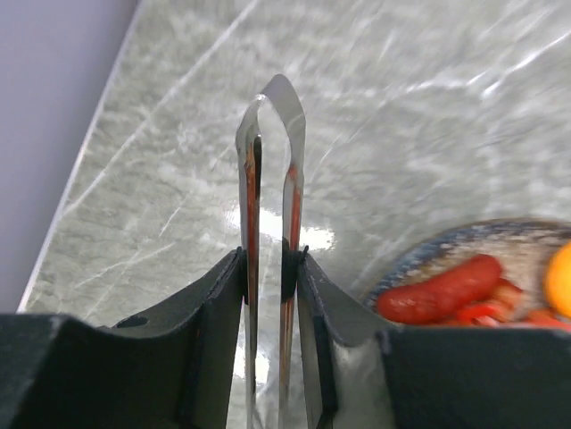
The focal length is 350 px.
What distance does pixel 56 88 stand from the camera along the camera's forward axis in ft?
0.978

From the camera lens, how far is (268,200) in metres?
0.294

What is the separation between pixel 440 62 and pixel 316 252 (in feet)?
0.642

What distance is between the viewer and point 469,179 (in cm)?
28.5

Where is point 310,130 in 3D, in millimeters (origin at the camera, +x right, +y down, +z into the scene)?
(23, -73, 299)

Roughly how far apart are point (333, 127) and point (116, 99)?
0.198 meters

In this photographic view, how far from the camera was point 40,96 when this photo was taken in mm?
286

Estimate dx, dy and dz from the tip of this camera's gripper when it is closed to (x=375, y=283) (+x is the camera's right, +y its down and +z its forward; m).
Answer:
(0.074, 0.032, 0.111)

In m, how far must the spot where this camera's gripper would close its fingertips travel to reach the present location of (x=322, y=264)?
0.142

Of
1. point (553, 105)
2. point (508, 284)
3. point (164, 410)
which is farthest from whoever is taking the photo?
point (553, 105)

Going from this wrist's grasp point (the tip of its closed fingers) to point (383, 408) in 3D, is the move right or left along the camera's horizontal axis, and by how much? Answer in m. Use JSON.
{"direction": "right", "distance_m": 0.016}

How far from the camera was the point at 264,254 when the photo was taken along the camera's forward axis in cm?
28.9

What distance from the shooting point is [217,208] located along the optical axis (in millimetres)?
297

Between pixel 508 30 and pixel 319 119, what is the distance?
0.592ft

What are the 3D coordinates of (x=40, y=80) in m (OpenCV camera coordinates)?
(-0.199, -0.111, 0.282)

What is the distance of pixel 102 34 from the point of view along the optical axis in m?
0.325

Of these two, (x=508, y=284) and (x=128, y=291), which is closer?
(x=508, y=284)

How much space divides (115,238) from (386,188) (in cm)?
23.4

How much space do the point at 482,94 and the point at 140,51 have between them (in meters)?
0.305

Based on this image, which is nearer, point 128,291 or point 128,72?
point 128,291

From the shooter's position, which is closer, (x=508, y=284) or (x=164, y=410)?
(x=164, y=410)

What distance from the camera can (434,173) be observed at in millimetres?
287

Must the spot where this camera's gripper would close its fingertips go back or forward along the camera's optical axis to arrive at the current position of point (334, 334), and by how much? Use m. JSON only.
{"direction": "back", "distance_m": 0.085}

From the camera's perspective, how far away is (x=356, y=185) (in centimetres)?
29.1

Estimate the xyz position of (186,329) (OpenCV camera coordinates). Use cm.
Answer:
(-1.9, 2.2, 6.9)

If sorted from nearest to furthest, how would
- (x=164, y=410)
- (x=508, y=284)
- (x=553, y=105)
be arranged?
(x=164, y=410)
(x=508, y=284)
(x=553, y=105)

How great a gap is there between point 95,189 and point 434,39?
0.324m
